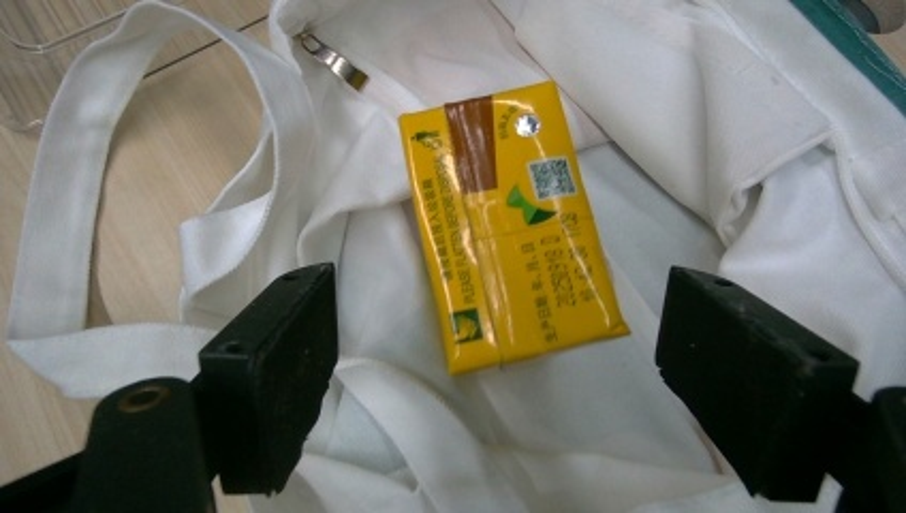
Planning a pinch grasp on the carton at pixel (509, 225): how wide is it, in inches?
Around 1.5 in across.
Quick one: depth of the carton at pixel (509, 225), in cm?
Looks like 10.4 cm.
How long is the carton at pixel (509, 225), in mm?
close to 61 mm
